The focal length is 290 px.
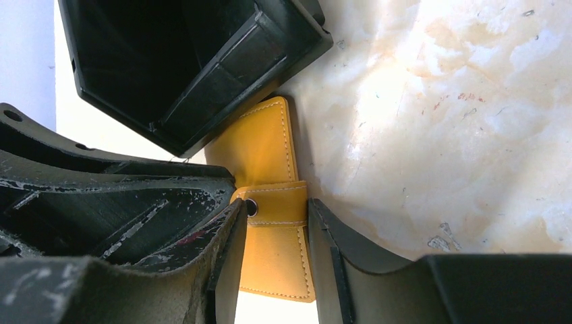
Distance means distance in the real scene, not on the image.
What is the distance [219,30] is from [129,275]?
185 millimetres

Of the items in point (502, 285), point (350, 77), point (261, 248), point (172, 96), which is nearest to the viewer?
point (502, 285)

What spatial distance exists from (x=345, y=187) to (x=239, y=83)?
0.069 metres

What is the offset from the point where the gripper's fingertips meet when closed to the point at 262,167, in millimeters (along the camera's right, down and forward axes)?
(-9, -18, 7)

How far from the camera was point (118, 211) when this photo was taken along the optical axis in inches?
5.20

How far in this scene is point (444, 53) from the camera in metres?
0.107

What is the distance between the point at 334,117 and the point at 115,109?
11.7cm

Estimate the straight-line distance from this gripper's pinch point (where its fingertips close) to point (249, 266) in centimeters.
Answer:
4.5

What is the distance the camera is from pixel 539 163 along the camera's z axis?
92 millimetres

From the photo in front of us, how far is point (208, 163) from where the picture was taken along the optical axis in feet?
0.623

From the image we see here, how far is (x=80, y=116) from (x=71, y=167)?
363 millimetres

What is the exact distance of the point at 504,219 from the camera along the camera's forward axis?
0.099 metres

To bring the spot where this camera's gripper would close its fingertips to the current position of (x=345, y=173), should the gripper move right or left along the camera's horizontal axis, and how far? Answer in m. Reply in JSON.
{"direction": "right", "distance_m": 0.032}

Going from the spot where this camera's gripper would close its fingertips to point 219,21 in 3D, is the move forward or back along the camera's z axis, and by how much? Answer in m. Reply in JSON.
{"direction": "forward", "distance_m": 0.042}

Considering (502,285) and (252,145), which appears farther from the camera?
(252,145)

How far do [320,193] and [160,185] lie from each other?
7.8cm

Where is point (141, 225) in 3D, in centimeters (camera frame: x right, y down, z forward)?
(-6.8, 2.9, 13.7)

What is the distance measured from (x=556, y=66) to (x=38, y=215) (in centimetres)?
19.4

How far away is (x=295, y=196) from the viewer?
0.142m

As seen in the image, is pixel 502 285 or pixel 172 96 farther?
pixel 172 96

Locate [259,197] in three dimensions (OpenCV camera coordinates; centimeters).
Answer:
(-1.4, 1.7, 15.1)

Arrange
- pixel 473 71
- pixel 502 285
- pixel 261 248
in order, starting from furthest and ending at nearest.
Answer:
pixel 261 248, pixel 473 71, pixel 502 285

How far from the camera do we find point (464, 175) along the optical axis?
0.106 meters

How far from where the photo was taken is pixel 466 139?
0.344ft

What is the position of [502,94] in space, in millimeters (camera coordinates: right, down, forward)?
(72, -23, 97)

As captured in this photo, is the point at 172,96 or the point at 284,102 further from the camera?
the point at 172,96

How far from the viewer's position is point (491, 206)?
101mm
